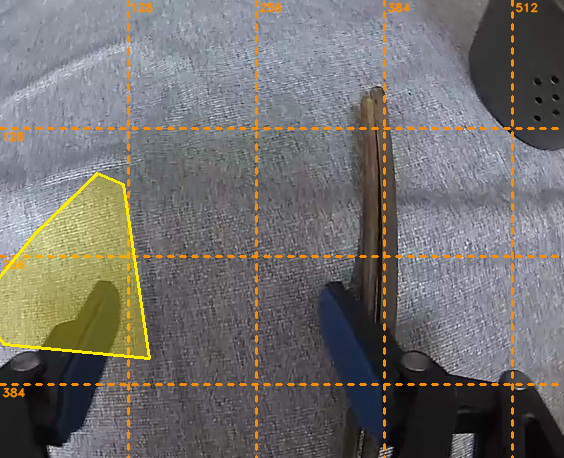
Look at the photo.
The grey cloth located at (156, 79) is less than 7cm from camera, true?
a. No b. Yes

a

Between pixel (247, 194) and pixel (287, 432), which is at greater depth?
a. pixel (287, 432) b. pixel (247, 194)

b

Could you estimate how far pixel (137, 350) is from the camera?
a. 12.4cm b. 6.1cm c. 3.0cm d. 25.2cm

a

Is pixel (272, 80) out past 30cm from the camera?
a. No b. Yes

a

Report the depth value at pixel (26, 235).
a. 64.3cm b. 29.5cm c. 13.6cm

c

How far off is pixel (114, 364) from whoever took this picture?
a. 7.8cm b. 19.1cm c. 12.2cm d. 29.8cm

c

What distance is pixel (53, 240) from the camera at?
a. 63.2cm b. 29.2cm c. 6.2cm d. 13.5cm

d

